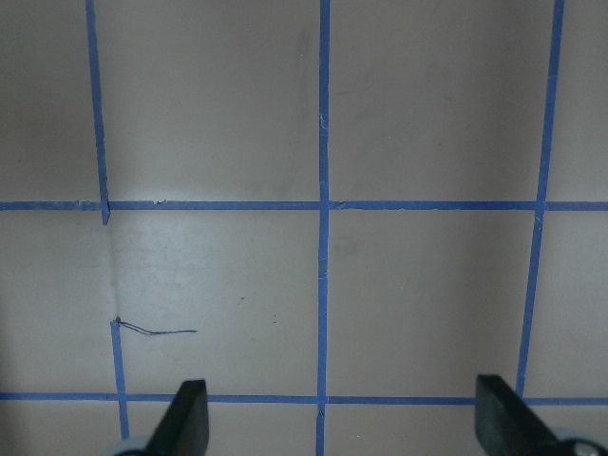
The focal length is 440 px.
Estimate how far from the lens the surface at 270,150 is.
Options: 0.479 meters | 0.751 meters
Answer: 0.479 meters
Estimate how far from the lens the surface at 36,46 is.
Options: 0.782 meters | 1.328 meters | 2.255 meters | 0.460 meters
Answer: 0.460 meters
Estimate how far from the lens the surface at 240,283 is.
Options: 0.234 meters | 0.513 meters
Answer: 0.513 meters
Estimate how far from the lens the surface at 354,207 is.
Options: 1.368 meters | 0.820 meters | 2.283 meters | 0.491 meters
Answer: 0.491 meters
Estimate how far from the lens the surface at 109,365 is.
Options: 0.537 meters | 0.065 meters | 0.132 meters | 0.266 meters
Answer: 0.537 meters
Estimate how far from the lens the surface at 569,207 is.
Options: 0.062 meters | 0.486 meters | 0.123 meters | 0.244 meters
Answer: 0.486 meters
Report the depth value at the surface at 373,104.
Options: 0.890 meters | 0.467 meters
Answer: 0.467 meters
